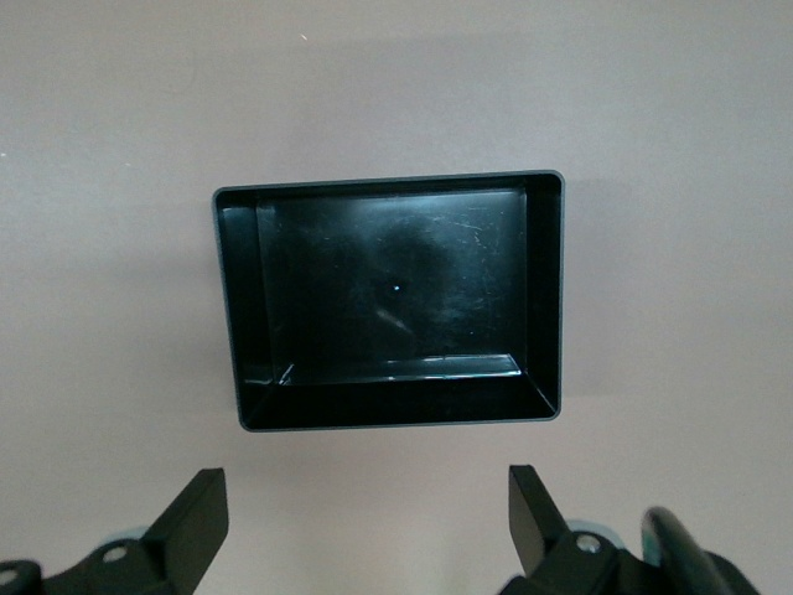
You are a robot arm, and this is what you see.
What is the depth gap between the gripper fingertips and the box @ (542, 299), along the approach direction only? Answer: 0.352 metres
how about the box @ (542, 299), up or down from the gripper axis in the gripper cam? Answer: Up
